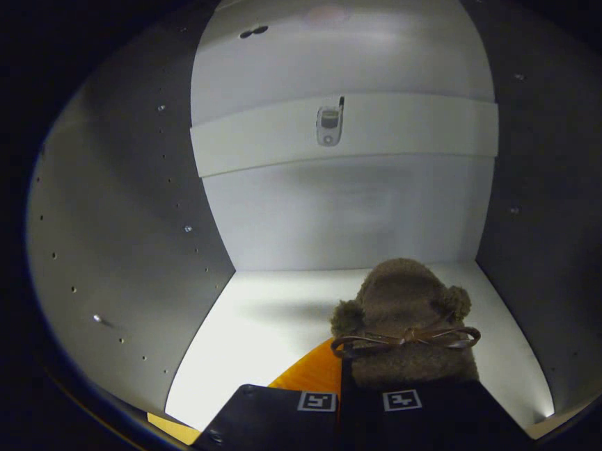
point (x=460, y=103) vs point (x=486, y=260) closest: point (x=460, y=103)
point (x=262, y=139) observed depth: 231 millimeters
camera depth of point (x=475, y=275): 215 millimeters
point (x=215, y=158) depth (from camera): 255 millimeters
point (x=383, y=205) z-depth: 236 millimeters
